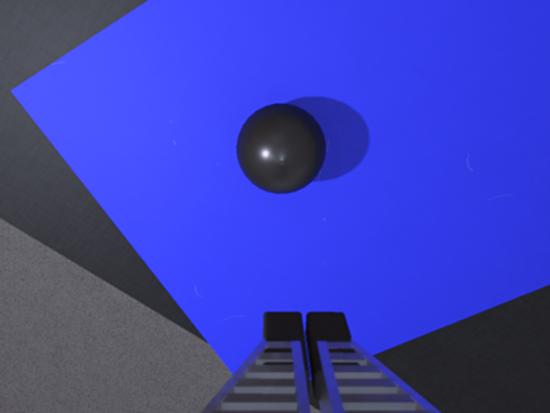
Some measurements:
[request] With the ball at pixel (281,148) as zero, what's the depth of the point at (407,240)?
[reply] 10cm
[request] Please estimate how far the point at (255,237) lies from the ball at pixel (281,148).
[reply] 12cm
[request] What is the distance between the camera and the point at (293,224)?
[reply] 34cm
[request] depth of the point at (235,319)
[reply] 38cm
[request] How far does the camera sit from the point at (255,237)?
[reply] 34cm
[request] How much more depth does the point at (393,244) have than the point at (105,40)?
[reply] 7cm
